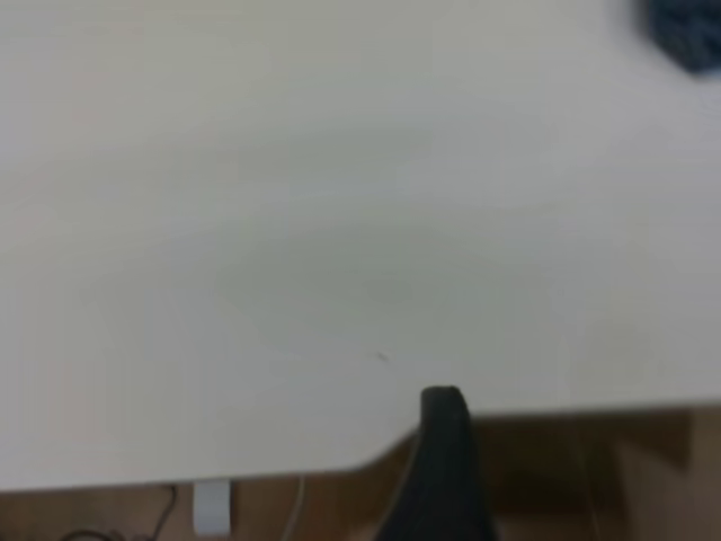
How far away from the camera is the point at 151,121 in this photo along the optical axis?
17.64 inches

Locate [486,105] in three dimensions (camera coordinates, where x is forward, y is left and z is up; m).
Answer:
(0.442, -0.075, 0.111)

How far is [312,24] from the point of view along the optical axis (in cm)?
46.5

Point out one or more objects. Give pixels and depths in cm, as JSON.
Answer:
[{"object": "pants", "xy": [688, 35], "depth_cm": 44.7}]

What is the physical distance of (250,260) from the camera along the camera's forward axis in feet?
1.36

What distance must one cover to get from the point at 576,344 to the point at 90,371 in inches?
10.71

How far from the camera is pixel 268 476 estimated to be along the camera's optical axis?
14.32 inches

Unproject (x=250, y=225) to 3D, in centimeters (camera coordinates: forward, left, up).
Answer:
(42.3, 7.2, 3.2)

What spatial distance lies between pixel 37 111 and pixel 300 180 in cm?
17.9

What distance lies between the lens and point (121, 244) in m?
0.42

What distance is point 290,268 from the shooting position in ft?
1.35

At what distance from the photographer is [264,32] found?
18.27 inches

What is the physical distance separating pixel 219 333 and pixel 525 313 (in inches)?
6.93

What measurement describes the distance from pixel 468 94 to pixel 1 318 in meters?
0.31

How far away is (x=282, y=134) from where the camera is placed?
443mm
